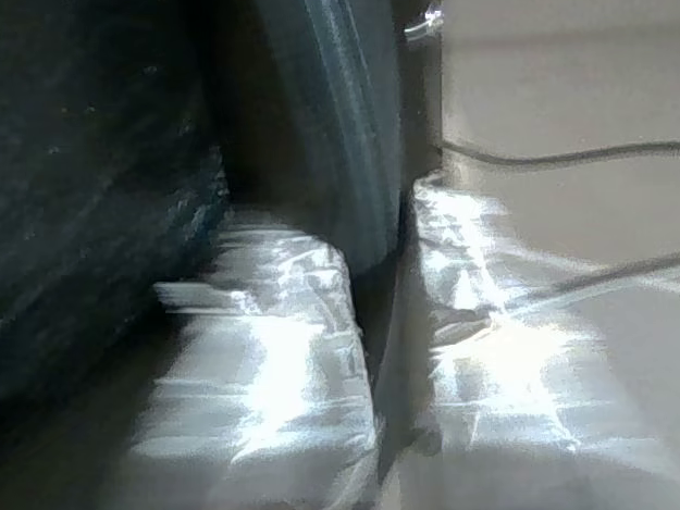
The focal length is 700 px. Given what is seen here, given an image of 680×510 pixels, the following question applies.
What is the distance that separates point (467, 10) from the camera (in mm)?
354

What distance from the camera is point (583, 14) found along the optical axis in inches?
13.07

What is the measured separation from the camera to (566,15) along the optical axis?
33.7cm

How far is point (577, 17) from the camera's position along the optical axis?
13.18 inches
